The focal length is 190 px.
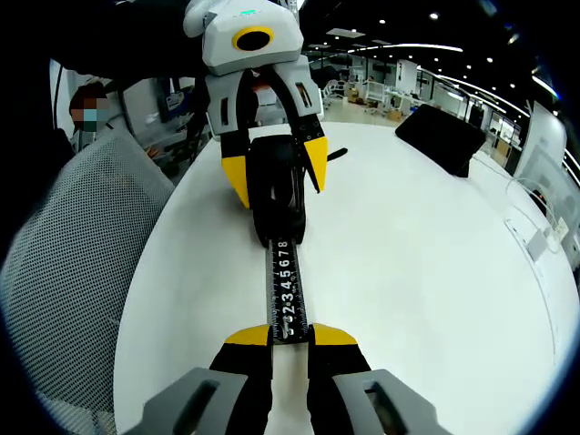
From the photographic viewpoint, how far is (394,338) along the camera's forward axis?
10.5cm

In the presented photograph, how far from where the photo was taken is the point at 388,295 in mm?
131

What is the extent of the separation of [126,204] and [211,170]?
154 mm

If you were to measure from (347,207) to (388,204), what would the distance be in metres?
0.053

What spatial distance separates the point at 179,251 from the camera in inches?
6.98

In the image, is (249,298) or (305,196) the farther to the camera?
(305,196)

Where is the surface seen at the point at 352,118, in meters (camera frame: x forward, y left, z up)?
(2.967, -1.095, 1.761)

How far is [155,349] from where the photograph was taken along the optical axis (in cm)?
10.1

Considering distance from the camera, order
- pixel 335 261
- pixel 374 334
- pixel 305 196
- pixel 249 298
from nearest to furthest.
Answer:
pixel 374 334 → pixel 249 298 → pixel 335 261 → pixel 305 196

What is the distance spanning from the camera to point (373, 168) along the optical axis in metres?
0.268

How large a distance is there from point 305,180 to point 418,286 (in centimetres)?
18.4

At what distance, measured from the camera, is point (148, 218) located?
9.44 inches

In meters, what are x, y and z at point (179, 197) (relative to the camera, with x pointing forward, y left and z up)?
(0.250, 0.161, 0.031)

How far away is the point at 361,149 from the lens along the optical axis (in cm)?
32.2

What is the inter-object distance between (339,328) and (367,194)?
0.162 meters

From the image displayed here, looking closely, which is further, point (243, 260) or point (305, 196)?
point (305, 196)

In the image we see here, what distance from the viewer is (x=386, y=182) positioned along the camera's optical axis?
0.241 meters

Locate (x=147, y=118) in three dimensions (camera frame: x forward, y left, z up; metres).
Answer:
(0.860, 0.906, 0.650)

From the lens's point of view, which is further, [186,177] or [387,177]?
[186,177]

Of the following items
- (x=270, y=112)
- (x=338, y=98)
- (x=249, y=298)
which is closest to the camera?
(x=249, y=298)

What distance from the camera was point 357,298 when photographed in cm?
13.3

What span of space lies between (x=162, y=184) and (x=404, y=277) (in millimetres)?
371

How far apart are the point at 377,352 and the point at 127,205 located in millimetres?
338
